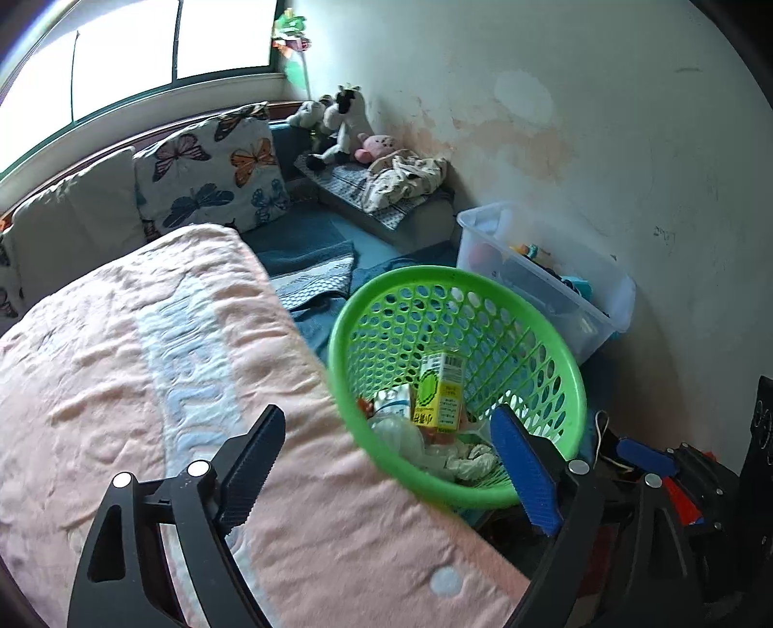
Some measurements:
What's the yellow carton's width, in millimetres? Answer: It measures about 62 millimeters.
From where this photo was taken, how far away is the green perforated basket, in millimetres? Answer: 330 millimeters from the camera.
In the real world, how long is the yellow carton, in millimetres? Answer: It measures roughly 102 millimeters.
